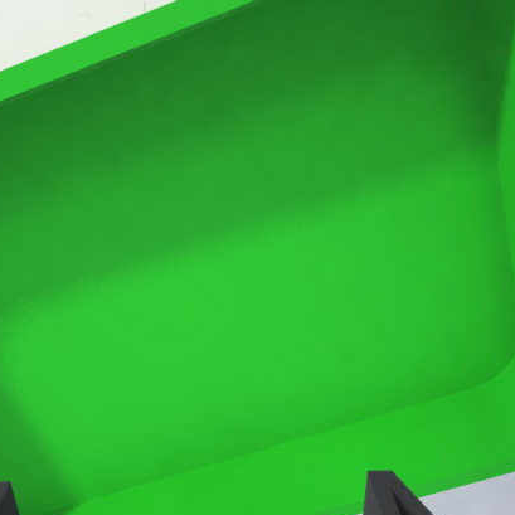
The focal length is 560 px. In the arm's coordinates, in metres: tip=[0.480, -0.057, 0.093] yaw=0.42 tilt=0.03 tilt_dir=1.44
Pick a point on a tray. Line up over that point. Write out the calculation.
Tray: at (215, 280)
Going straight down, the gripper lands at: (203, 297)
Offset right in the picture ≈ 0.004 m
Offset up in the picture ≈ 0.007 m
Picture right, in the arm's axes = (cos(yaw), sin(yaw)) = (cos(0.42), sin(0.42)) = (0.913, 0.408)
Picture up, in the arm's axes = (-sin(yaw), cos(yaw)) = (-0.408, 0.913)
Move = offset right × picture right + offset up × picture up = 0.004 × (0.913, 0.408) + 0.007 × (-0.408, 0.913) = (0.001, 0.008) m
Goal = tip + move = (0.480, -0.057) + (0.001, 0.008) = (0.481, -0.049) m
Length of the move = √(0.001² + 0.008²) = 0.008 m
Lined up to begin with (within 0.02 m)? 0.008 < 0.02, so yes
